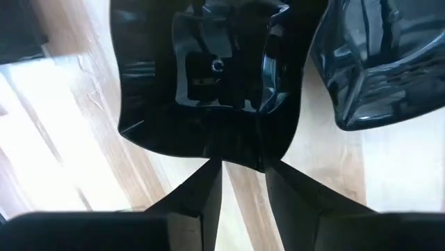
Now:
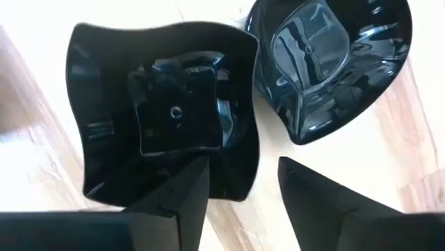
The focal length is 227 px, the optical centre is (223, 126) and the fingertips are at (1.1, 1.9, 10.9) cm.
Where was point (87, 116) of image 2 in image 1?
[127, 56]
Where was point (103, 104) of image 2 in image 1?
[144, 47]
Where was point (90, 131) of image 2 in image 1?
[130, 70]
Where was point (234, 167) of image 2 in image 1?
[267, 136]
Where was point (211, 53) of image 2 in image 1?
[274, 1]
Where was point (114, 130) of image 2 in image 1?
[155, 72]
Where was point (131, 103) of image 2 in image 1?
[172, 46]
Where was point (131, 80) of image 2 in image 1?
[176, 21]
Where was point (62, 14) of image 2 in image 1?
out of view
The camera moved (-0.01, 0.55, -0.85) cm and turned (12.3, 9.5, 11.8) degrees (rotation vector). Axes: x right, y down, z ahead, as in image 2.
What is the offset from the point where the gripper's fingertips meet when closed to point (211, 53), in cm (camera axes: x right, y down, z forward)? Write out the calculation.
Match in image 1: (274, 1)
Lens distortion: small
Without the rotation = (274, 1) rotated by (-12.3, -9.5, -11.8) degrees = (214, 56)
Parallax in x = 214 - 211 = 3 px, too small to triangulate
Estimated depth ≈ 11.0 cm
Right of the camera = (x - centre x) * depth / focal length = (211 - 223) * 11.0 / 227 = -0.6 cm
Down from the camera = (y - centre y) * depth / focal length = (53 - 126) * 11.0 / 227 = -3.5 cm
Offset = (right, down, depth) - fingertips = (-0.6, -3.5, 11.0) - (1.1, 1.9, 10.9) = (-1.7, -5.4, 0.1) cm
Would the fingertips close on that exact spot? no
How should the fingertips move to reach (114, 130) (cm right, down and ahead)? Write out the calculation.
Match in image 1: (155, 72)
Lens distortion: small
Without the rotation = (155, 72) rotated by (-12.3, -9.5, -11.8) degrees = (108, 139)
Parallax in y = 139 - 130 = 9 px, too small to triangulate
Estimated depth ≈ 11.9 cm
Right of the camera = (x - centre x) * depth / focal length = (114 - 223) * 11.9 / 227 = -5.7 cm
Down from the camera = (y - centre y) * depth / focal length = (130 - 126) * 11.9 / 227 = 0.2 cm
Offset = (right, down, depth) - fingertips = (-5.7, 0.2, 11.9) - (1.1, 1.9, 10.9) = (-6.8, -1.7, 1.0) cm
Would the fingertips close on that exact spot? no
